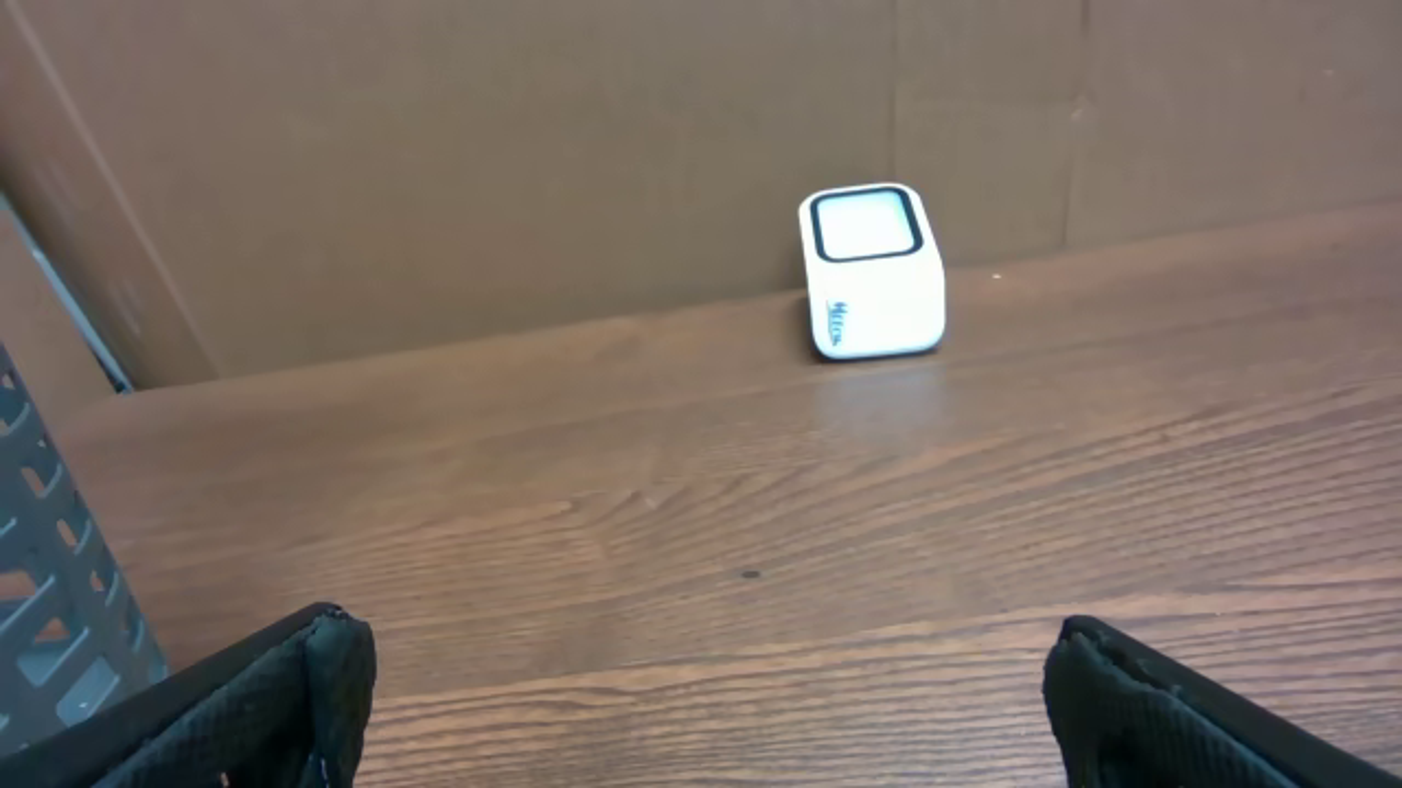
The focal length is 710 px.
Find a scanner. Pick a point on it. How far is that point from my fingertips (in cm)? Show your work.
Where the fingertips would meet: at (696, 648), depth ≈ 9.5 cm
Scanner: at (875, 270), depth ≈ 47.8 cm
Forward = object depth − fingertip depth = 47.8 − 9.5 = 38.3 cm
Right of the fingertips ≈ 11.6 cm
Down from the fingertips ≈ -11.8 cm
Straight-line distance = √(forward² + right² + down²) = √(38.3² + 11.6² + (-11.8)²) = 41.7 cm
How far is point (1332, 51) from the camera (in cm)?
54.2
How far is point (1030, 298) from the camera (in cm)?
54.2
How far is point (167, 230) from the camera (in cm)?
62.9
